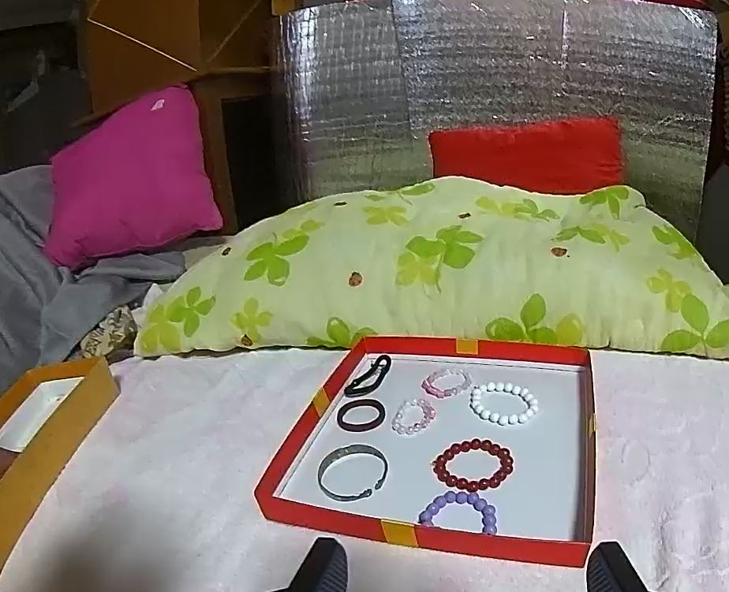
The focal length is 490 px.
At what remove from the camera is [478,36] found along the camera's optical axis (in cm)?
96.1

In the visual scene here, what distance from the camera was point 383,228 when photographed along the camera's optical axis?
673 millimetres

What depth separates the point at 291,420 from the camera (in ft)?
1.638

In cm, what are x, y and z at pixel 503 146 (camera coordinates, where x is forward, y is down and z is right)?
(99.0, -33.5, 28.1)

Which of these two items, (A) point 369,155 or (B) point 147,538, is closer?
(B) point 147,538

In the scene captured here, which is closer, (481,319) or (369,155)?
(481,319)

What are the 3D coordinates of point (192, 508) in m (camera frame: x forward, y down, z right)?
(0.398, 0.183, -0.167)

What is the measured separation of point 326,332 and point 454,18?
0.795m

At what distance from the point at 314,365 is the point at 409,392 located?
14.9 centimetres

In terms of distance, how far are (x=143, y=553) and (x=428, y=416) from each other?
301 millimetres

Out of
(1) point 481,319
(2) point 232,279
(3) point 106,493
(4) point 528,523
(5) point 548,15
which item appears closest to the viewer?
(4) point 528,523

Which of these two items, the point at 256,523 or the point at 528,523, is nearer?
the point at 528,523

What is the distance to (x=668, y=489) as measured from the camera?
0.327 m

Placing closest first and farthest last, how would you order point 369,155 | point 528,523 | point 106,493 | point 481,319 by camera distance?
point 528,523 < point 106,493 < point 481,319 < point 369,155

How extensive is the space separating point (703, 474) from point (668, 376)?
0.166m

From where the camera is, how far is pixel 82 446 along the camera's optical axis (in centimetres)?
52.7

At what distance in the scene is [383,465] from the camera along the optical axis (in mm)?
407

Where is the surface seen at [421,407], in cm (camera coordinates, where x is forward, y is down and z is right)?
(47.2, 11.2, 5.7)

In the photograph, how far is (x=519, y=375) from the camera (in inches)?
19.71

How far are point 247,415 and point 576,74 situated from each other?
0.937 metres

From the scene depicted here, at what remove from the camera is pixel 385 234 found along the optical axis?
2.170 feet

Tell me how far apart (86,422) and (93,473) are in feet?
0.355

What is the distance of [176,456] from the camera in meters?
0.471
